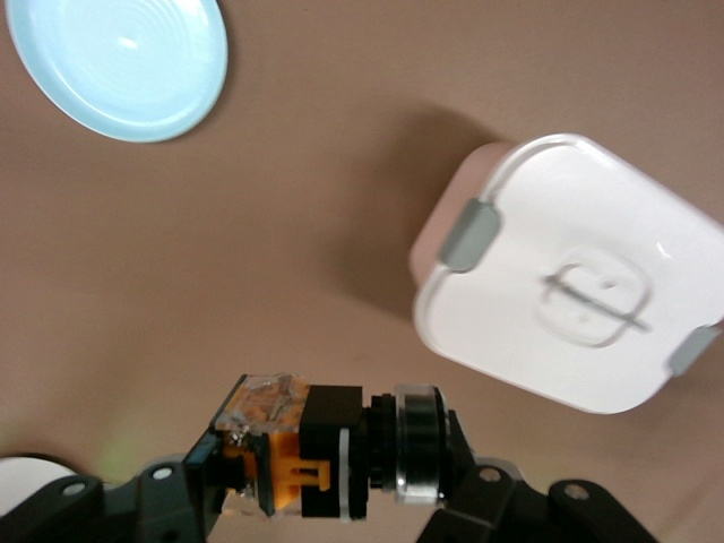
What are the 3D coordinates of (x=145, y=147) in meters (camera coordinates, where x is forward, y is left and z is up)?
(0.462, 0.234, 0.137)

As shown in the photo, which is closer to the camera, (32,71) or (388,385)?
(32,71)

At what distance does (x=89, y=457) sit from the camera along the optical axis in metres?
0.617

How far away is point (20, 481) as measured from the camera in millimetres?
584

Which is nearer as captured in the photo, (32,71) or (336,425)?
(336,425)

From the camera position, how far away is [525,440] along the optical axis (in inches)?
28.80

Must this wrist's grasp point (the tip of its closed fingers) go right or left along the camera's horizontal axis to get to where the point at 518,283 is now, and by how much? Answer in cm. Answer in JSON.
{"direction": "right", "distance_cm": 15.6}

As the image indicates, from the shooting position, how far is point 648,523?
88.7cm

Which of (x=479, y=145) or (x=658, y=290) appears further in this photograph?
(x=479, y=145)

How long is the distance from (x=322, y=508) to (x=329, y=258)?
43.7cm

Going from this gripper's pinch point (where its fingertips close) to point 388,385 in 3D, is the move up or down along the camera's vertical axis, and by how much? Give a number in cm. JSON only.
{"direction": "down", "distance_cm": 9.7}

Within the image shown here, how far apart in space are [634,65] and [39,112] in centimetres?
64.2

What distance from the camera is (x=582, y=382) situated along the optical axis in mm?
485

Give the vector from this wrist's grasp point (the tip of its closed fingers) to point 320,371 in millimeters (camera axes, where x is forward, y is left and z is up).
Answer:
(450, 53, -71)

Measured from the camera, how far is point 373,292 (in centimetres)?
57.4

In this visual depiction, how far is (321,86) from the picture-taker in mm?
463

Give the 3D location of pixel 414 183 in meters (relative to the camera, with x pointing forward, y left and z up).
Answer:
(0.521, -0.058, 0.110)

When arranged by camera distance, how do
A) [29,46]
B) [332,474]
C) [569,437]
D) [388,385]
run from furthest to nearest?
[569,437] → [388,385] → [29,46] → [332,474]

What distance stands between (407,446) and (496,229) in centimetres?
29.7

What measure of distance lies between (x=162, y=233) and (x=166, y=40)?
202 millimetres

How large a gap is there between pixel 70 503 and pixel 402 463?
0.079 m

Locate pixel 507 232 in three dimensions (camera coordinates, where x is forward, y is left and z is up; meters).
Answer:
(0.390, -0.126, 0.039)

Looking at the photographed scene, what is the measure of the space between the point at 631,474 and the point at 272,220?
80.7 centimetres

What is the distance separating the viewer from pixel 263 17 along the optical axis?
428mm

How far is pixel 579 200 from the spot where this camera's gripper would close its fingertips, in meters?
0.329

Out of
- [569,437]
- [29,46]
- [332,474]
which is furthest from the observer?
[569,437]

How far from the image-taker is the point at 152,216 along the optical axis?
0.493m
